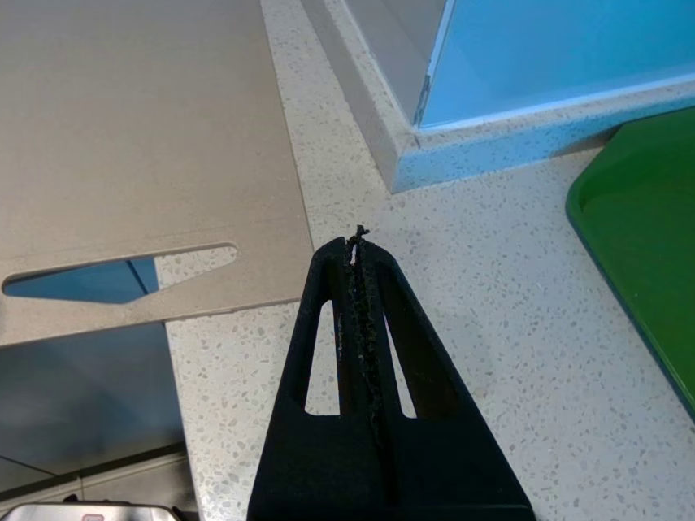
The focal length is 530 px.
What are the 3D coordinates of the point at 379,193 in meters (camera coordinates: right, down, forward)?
(0.021, -0.048, 0.381)

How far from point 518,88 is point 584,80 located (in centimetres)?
5.2

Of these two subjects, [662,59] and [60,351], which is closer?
[662,59]

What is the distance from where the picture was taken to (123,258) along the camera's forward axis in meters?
0.34

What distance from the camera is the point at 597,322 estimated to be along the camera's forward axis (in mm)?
348

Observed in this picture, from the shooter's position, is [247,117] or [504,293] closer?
[504,293]

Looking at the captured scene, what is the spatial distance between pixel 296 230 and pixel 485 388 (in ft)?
0.51

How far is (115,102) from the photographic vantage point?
0.40 meters

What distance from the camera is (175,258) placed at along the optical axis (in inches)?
13.47

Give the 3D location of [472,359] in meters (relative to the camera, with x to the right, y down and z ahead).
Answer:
(0.074, 0.060, 0.325)

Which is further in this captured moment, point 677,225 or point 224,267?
point 677,225

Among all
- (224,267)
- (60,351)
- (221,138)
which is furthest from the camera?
(60,351)

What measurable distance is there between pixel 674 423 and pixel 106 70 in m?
0.47

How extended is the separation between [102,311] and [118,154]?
0.13 meters

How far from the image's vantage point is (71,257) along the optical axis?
0.33 meters

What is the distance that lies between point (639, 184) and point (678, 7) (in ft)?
0.39

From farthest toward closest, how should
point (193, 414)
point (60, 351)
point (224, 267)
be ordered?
point (60, 351) → point (224, 267) → point (193, 414)

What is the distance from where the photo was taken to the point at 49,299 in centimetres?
31.6

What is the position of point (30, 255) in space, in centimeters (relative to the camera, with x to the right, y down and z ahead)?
(-20.9, -0.3, 32.9)

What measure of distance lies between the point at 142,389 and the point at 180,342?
1.280 ft

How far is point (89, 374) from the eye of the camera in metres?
0.56

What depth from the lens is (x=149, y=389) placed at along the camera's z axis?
0.66m

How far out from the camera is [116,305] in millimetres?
318
